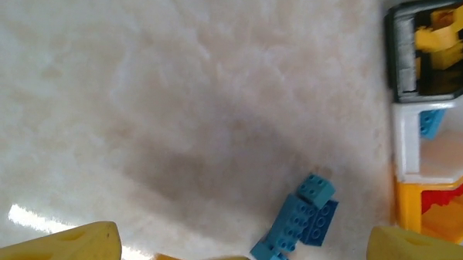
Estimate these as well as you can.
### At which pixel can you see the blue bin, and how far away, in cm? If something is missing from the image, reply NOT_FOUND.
NOT_FOUND

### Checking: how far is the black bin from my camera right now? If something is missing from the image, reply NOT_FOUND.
37.2 centimetres.

